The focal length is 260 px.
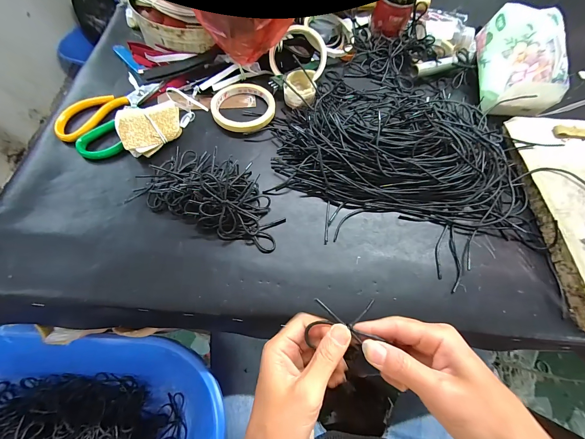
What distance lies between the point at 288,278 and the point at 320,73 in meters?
0.34

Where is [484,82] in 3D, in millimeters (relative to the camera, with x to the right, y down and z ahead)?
(311, -221, 423)

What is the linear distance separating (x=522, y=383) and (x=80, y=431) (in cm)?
119.7

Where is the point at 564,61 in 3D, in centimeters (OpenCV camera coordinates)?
(37.5, -21.7, 36.0)

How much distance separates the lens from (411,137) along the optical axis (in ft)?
1.15

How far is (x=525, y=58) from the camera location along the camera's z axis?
38.4 cm

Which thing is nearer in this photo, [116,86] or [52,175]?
[52,175]

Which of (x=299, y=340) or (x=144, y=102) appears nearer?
(x=299, y=340)

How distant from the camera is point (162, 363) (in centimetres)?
45.4

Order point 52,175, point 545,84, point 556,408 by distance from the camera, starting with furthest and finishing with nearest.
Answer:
point 556,408 > point 545,84 > point 52,175

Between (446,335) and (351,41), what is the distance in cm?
47.0

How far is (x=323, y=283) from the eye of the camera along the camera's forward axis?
0.30 metres

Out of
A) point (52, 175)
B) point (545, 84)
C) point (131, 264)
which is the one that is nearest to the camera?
point (131, 264)

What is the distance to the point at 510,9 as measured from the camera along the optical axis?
0.40 metres

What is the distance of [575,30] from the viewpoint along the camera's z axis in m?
0.51

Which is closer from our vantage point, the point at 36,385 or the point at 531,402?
the point at 36,385

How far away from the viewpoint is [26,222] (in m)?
0.30

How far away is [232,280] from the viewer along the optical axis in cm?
29.1

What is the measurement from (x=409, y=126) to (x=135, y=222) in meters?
0.40

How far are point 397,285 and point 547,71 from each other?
372mm

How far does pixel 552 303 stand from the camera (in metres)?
0.30

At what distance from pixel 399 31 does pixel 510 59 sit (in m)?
0.18

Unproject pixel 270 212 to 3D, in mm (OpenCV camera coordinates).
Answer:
(-28, -9, 334)
